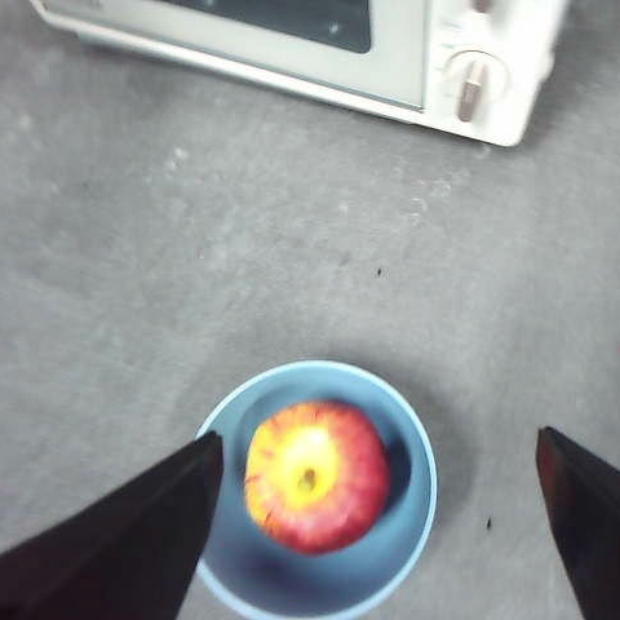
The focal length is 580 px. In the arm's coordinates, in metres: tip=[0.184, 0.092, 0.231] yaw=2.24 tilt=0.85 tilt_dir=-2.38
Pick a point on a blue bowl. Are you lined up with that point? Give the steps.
Blue bowl: at (268, 581)
Where the gripper would land, going straight down: (414, 535)
Gap right in the image ~ -0.073 m
Gap up in the image ~ -0.019 m
Image right, in the arm's axes = (cos(yaw), sin(yaw)) = (cos(2.24), sin(2.24)) = (-0.620, 0.784)
Image up, in the arm's axes = (-sin(yaw), cos(yaw)) = (-0.784, -0.620)
Move = gap right * image right + gap up * image up = -0.073 * (-0.620, 0.784) + (-0.019) * (-0.784, -0.620) = (0.060, -0.045) m
New position = tip + move = (0.184, 0.092) + (0.060, -0.045) = (0.244, 0.047) m
Length of the move = sqrt(0.060**2 + (-0.045)**2) = 0.075 m
Lined up (within 0.02 m)? 0.075 >= 0.02, so no
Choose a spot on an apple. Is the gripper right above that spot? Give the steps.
Apple: at (315, 485)
Where the gripper would land, going straight down: (414, 535)
Gap right in the image ~ -0.044 m
Gap up in the image ~ 0.020 m
Image right, in the arm's axes = (cos(yaw), sin(yaw)) = (cos(2.24), sin(2.24)) = (-0.620, 0.784)
Image up, in the arm's axes = (-sin(yaw), cos(yaw)) = (-0.784, -0.620)
Move = gap right * image right + gap up * image up = -0.044 * (-0.620, 0.784) + 0.020 * (-0.784, -0.620) = (0.012, -0.047) m
New position = tip + move = (0.184, 0.092) + (0.012, -0.047) = (0.196, 0.045) m
Length of the move = sqrt(0.012**2 + (-0.047)**2) = 0.049 m
Lined up (within 0.02 m)? 0.049 >= 0.02, so no
